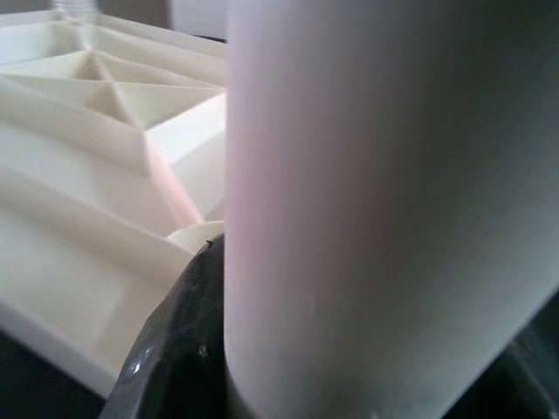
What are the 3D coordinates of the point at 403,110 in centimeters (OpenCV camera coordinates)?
(1.5, -1.2, 4.4)

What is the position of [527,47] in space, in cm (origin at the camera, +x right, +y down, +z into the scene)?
(2.8, -1.8, 3.9)

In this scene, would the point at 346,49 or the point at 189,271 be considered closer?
the point at 346,49

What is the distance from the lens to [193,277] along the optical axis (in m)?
0.065

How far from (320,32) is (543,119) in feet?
0.097

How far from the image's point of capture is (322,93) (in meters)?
0.046

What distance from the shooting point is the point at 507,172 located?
0.047m

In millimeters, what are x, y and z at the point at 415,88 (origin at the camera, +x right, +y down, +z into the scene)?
(16, -14, 42)

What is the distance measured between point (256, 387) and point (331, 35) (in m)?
0.054

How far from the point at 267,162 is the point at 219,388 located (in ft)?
0.124

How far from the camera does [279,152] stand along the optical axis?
5.1cm

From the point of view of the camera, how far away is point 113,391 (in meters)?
0.055

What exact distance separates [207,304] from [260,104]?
0.034m

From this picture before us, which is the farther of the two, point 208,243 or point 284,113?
point 208,243

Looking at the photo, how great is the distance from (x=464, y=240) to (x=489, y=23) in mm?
28

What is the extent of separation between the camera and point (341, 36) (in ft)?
0.142

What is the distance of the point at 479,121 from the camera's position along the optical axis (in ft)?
0.142

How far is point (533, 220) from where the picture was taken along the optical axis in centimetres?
5.1

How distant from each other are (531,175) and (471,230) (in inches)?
0.41

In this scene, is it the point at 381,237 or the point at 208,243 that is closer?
the point at 381,237

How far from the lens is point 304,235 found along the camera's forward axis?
0.054 m
